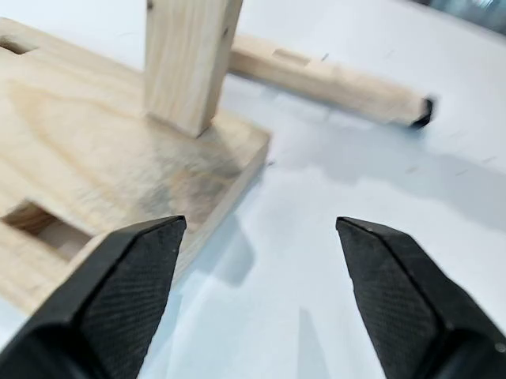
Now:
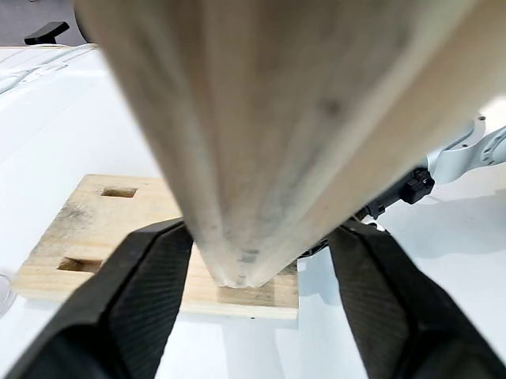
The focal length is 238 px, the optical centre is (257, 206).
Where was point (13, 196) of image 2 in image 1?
out of view
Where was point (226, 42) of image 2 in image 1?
out of view
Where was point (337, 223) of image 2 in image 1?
moved
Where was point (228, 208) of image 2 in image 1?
moved
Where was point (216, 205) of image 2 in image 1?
moved
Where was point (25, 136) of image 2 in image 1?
out of view
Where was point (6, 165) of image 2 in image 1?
out of view
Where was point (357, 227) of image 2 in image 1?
on the gripper
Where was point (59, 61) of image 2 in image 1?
out of view
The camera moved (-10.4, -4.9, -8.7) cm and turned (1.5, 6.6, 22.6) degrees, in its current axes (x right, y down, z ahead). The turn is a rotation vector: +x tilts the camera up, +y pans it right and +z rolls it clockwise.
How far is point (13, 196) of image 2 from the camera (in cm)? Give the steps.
Same point in image 1: out of view, so can't triangulate
Depth by eye ~ 28.6 cm
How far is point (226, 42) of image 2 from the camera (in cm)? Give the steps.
Same point in image 1: out of view, so can't triangulate
Depth by eye ~ 3.7 cm
